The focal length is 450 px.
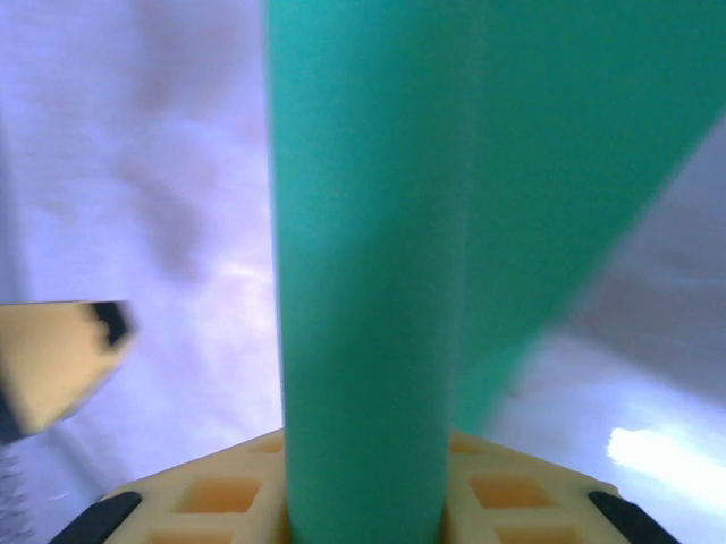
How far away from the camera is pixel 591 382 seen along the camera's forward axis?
4.44 inches

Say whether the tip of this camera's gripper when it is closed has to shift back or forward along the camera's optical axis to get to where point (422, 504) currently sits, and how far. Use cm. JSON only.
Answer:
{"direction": "back", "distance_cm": 3.8}

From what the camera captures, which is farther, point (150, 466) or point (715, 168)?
point (150, 466)

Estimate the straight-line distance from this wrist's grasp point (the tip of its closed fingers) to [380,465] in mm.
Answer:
46

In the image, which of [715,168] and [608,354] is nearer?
[715,168]

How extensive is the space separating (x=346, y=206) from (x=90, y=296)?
0.384m

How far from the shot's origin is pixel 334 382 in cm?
4.7

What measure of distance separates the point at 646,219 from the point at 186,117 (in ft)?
0.643

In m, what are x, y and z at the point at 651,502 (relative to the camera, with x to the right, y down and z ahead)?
(0.071, 0.056, 0.109)

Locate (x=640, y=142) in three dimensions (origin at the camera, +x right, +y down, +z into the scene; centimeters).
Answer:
(5.8, -2.8, 9.2)

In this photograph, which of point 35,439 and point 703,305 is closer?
point 703,305

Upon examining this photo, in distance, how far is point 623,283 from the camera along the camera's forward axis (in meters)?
0.103

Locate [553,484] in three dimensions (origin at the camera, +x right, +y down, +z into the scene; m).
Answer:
(0.028, 0.031, 0.066)

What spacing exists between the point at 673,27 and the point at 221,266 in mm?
189

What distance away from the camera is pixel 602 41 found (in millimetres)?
92

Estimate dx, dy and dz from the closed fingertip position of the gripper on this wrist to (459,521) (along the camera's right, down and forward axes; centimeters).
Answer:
(1.2, -0.3, -3.5)

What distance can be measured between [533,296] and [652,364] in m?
0.031

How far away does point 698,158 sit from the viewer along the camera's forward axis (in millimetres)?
90

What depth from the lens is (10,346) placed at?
0.180 m

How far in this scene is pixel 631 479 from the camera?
0.111m

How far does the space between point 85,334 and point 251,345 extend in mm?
69

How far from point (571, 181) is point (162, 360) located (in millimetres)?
265

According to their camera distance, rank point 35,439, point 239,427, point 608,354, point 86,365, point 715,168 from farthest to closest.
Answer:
point 35,439
point 239,427
point 86,365
point 608,354
point 715,168

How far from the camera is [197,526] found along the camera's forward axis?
5.8 centimetres

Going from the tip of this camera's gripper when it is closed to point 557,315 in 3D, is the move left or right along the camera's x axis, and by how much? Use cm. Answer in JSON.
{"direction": "right", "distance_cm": 5.0}

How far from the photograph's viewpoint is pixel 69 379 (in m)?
0.182

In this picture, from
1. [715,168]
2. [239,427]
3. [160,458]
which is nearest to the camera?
[715,168]
